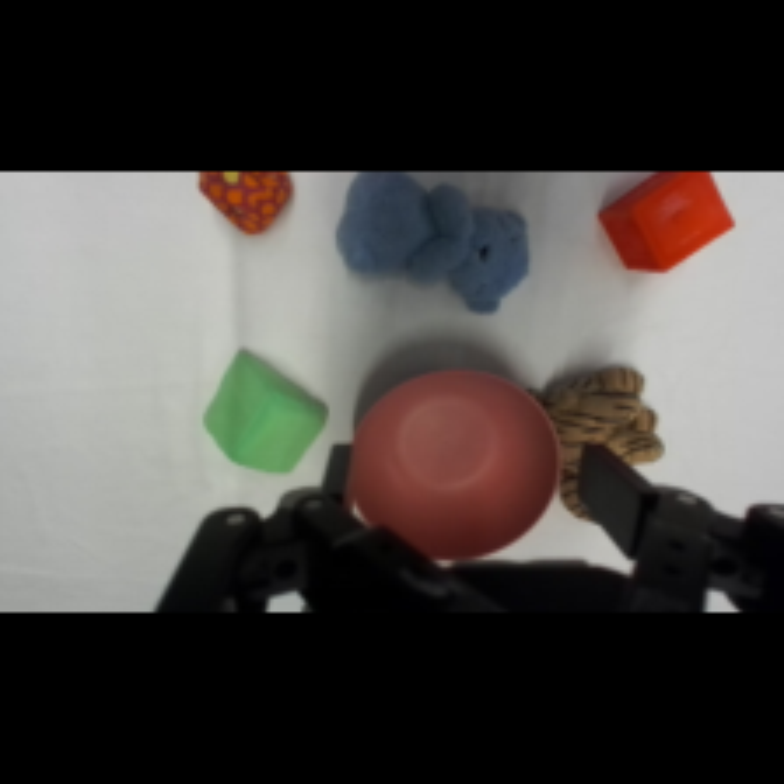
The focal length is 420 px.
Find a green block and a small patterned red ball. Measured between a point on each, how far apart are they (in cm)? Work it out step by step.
Green block: pixel (264, 411), depth ≈ 35.2 cm
Small patterned red ball: pixel (246, 197), depth ≈ 29.9 cm
Offset in the image plane ≈ 15.3 cm
Depth offset = 35.2 - 29.9 = 5.3 cm
Total distance = √(offset in the image plane² + depth offset²) = √(15.3² + 5.3²) = 16.2 cm
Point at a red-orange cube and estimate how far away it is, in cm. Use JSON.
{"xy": [666, 218], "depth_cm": 30.4}
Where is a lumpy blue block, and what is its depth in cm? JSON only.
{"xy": [432, 236], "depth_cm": 30.5}
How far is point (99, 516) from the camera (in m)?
0.436
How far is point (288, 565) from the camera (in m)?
0.103
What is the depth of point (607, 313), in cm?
37.4
